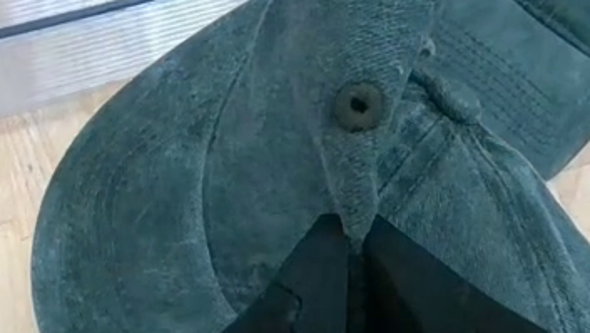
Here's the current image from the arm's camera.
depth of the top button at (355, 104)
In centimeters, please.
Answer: 9.8 centimetres
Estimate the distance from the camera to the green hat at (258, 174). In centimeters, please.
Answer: 11.4 centimetres
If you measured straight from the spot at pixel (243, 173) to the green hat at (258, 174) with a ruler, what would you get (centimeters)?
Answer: 0.4 centimetres
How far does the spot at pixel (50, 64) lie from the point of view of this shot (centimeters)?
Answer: 28.6 centimetres
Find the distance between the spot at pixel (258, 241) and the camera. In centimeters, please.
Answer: 11.5 centimetres
